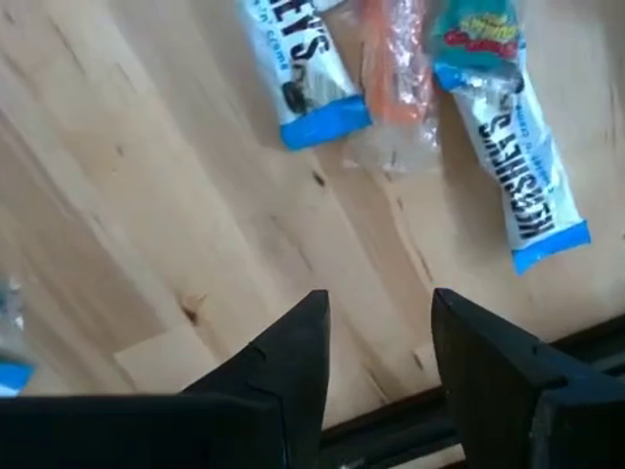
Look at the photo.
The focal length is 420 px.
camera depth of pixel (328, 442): 218 millimeters
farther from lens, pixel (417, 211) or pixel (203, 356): pixel (203, 356)
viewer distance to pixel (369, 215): 179 millimeters
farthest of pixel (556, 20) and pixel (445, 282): pixel (445, 282)
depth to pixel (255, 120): 168 millimeters
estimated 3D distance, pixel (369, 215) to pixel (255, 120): 60 millimeters
